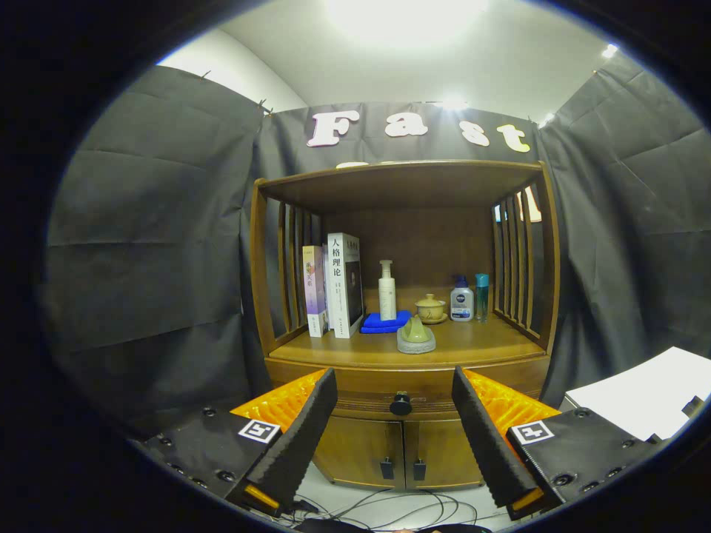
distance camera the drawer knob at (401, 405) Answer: 12.8 inches.
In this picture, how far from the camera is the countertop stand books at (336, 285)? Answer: 21.2 inches.
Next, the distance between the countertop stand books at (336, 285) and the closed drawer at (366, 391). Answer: 10.5 inches.
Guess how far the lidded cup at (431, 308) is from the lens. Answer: 22.6 inches.
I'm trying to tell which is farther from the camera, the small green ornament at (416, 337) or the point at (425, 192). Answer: The point at (425, 192).
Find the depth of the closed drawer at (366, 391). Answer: 14.9 inches.
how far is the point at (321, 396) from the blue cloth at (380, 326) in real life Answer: 18.2 inches.
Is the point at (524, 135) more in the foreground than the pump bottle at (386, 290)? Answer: No.
